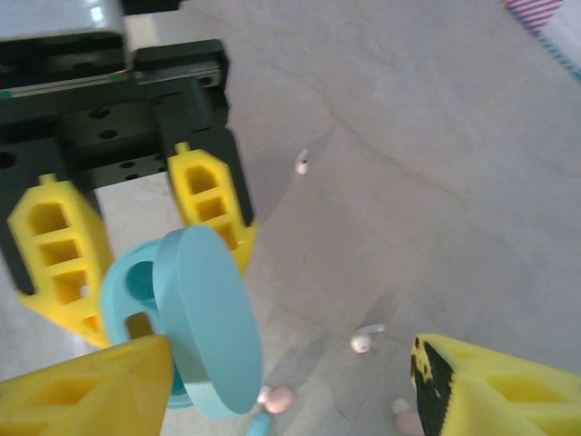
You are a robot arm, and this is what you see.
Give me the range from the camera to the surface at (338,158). 38.2 centimetres
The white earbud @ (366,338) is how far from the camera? 28.5 centimetres
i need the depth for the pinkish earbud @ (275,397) 26.1 centimetres
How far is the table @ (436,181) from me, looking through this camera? 37.8 centimetres
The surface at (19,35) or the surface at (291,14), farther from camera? the surface at (291,14)
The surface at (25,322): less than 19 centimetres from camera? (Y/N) N
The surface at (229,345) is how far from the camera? 10.4 centimetres
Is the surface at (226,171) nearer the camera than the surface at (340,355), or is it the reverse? the surface at (226,171)
